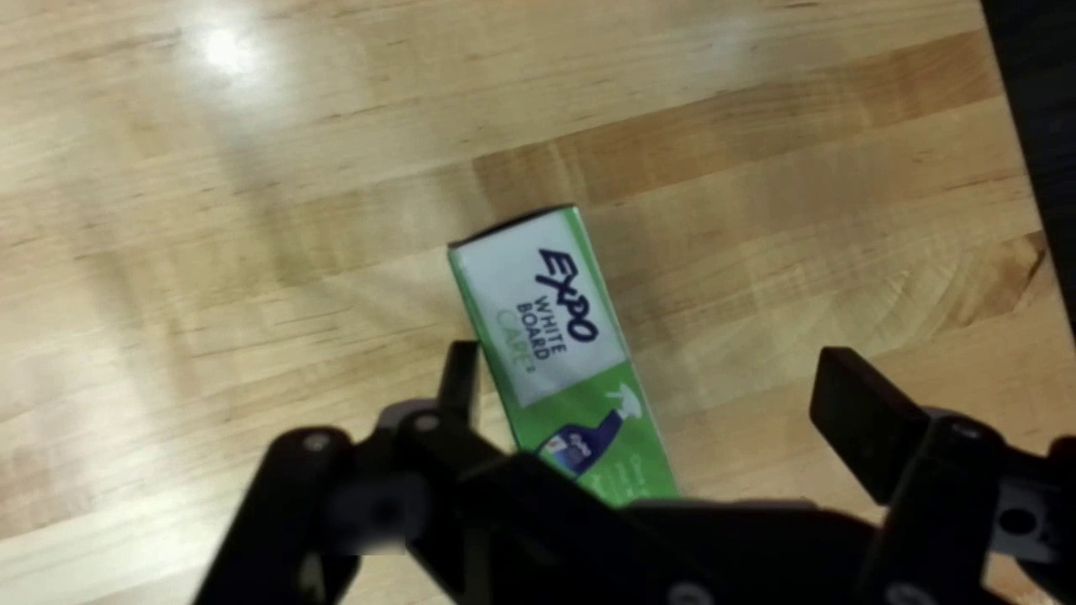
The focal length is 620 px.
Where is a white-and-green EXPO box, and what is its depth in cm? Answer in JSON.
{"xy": [564, 354], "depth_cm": 15.5}
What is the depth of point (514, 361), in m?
0.15
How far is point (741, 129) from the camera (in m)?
0.22
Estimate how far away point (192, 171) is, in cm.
20.4
